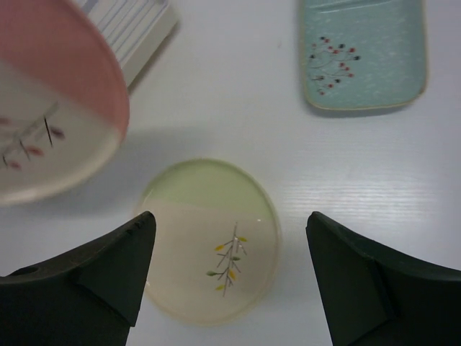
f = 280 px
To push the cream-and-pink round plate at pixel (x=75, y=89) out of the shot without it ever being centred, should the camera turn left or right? right
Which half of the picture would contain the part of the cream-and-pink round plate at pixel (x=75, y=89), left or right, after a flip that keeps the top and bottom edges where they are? right
